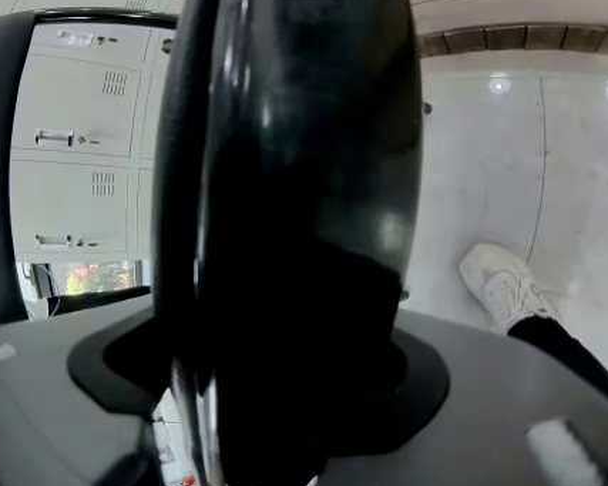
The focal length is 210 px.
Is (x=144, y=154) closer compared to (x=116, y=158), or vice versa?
(x=116, y=158)

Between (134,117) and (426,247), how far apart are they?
891 mm

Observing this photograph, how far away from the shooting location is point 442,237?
55.1 cm

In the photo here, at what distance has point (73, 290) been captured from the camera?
0.919 metres

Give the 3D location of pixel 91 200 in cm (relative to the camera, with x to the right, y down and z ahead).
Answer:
(-56.5, -8.5, 39.8)

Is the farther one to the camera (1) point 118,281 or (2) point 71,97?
(1) point 118,281

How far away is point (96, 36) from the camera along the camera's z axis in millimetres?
223

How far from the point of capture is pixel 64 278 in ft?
2.812

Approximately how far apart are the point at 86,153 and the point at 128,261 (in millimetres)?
347

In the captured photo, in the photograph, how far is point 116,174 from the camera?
42.5cm

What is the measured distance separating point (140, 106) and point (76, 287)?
1.327m

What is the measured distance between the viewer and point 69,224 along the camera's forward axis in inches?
14.55

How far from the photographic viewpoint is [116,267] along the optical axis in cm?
110.3

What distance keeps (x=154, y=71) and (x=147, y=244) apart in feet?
1.760

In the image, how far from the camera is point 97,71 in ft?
0.906

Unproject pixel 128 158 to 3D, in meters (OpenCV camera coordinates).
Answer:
(-0.481, -0.215, 0.436)
